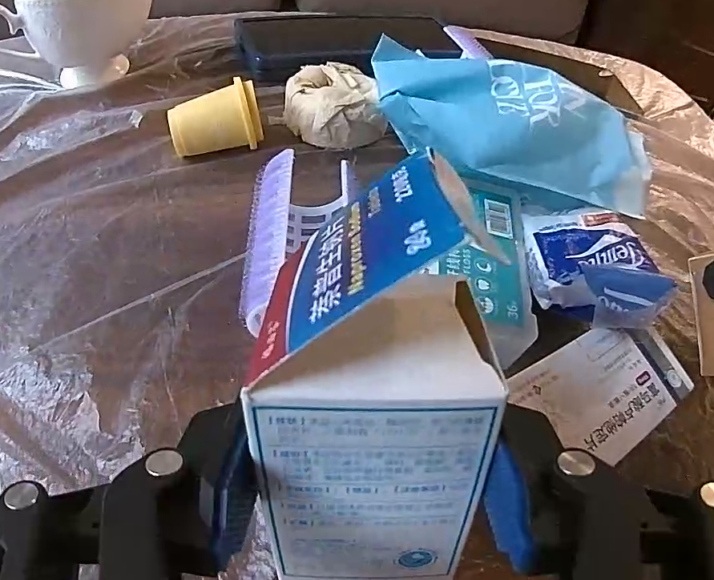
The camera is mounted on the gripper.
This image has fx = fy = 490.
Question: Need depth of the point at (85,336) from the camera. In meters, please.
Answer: about 0.158 metres

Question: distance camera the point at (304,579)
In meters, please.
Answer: about 0.107 metres

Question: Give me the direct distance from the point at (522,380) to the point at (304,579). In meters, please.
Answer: about 0.100 metres

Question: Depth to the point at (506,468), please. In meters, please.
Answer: about 0.082 metres

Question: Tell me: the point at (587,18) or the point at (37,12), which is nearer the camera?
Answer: the point at (37,12)

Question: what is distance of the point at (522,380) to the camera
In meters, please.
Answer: about 0.165 metres

